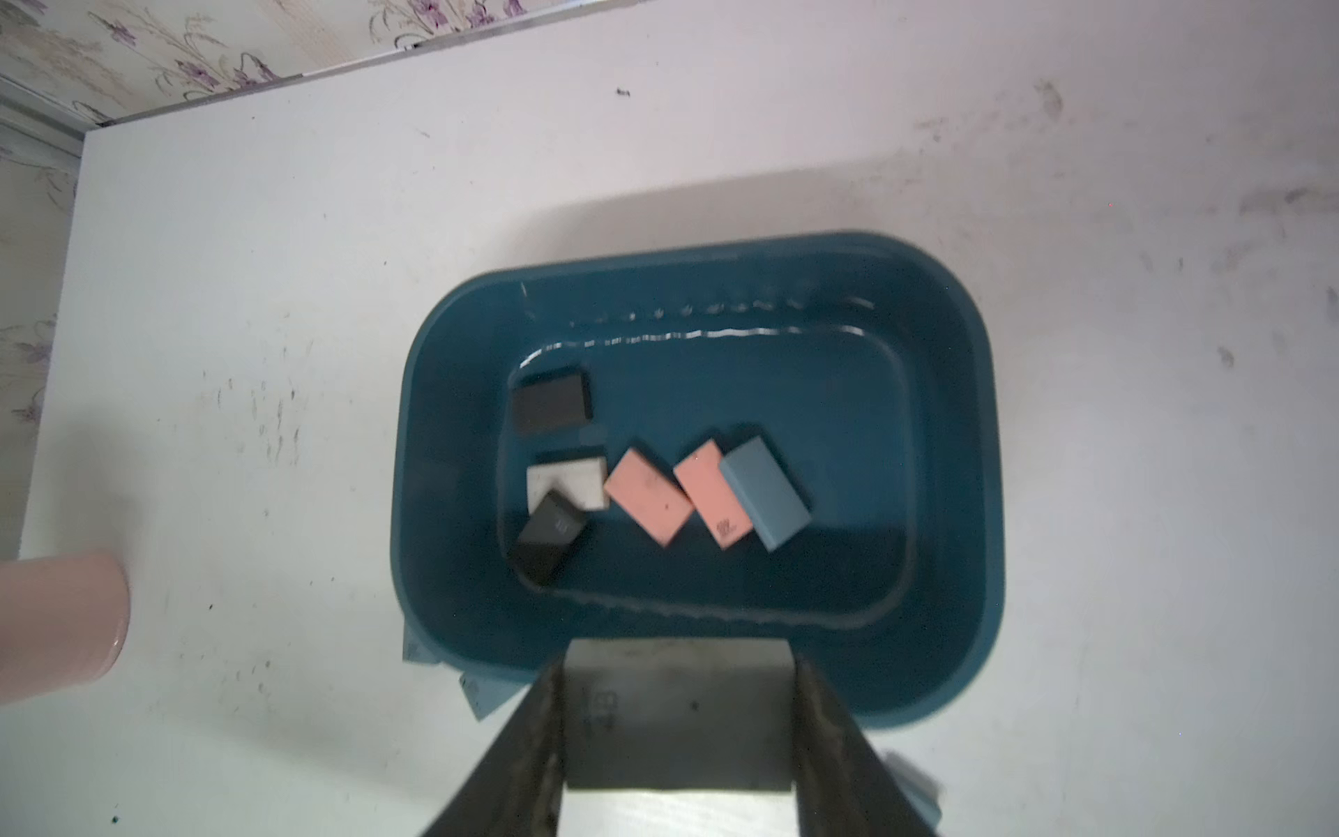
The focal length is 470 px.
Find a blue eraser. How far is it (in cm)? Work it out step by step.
Location: (755, 478)
Endpoints: (743, 507), (787, 479)
Span in pixels = √((787 − 743)² + (507 − 479)²) = 52 px
Actual span ≈ 2.4 cm
Distance from the camera = focal length × actual span / span in pixels = 470 × 2.4 / 52 = 21.7 cm
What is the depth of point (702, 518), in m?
0.24
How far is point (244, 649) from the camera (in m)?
0.32
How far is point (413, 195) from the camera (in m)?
0.32
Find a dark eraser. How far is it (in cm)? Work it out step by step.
Location: (551, 405)
Endpoints: (546, 380), (555, 429)
Span in pixels = √((555 − 546)² + (429 − 380)²) = 50 px
Actual span ≈ 2.6 cm
Distance from the camera = focal length × actual span / span in pixels = 470 × 2.6 / 50 = 24.4 cm
